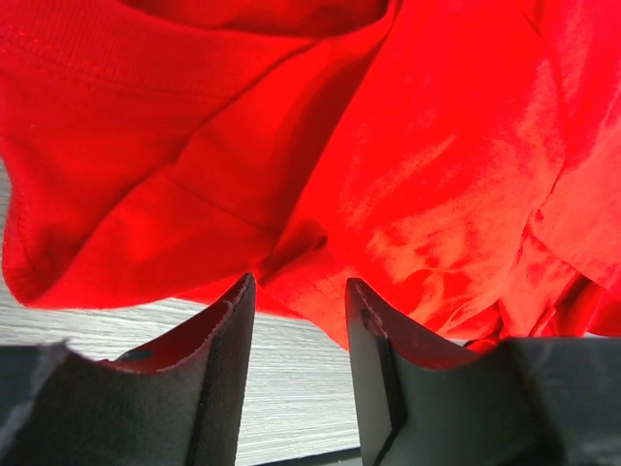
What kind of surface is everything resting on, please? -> A pale, wood-grained surface
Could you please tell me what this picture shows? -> A crumpled piece of bright red fabric, which looks like a garment, lies on a pale surface in front of two dark gripper fingers.
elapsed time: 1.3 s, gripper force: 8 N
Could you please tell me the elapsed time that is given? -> The elapsed time is 1.3 s.
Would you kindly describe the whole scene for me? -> A bright red cloth, probably a piece of clothing, is spread out in loose folds and fills most of the view. Two black gripper fingers reach in from the bottom edge, close to the fabric. Underneath is a pale surface with a fine wood-like grain.
L/R offset to the red t-shirt seen at (437, 194) from the tips (inches)? Roughly is fine. -> 2 in to the right.
